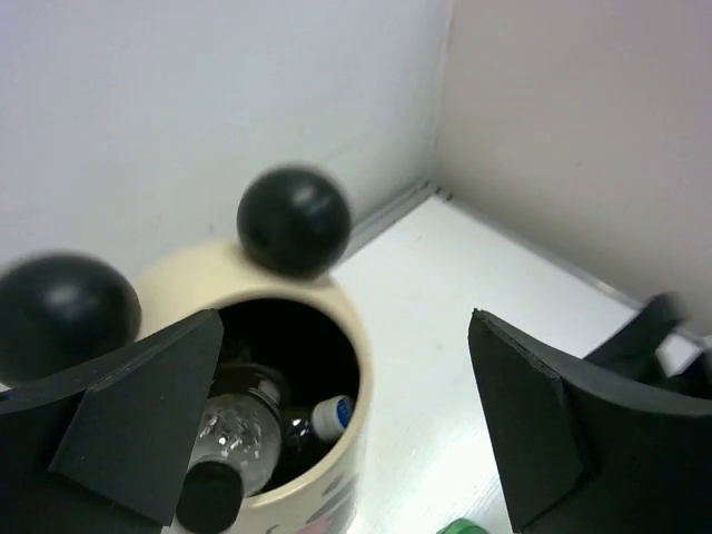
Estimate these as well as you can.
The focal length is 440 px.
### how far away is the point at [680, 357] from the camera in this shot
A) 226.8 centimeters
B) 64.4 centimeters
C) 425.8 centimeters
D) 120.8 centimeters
B

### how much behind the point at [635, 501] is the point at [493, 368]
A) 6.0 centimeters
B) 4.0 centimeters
A

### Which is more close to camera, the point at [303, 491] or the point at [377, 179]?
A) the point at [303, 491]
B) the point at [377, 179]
A

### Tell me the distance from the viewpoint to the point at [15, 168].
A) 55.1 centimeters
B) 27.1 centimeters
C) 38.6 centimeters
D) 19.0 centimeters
C

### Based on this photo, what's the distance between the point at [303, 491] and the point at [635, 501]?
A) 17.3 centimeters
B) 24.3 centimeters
B

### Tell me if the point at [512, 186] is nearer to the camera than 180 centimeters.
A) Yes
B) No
A

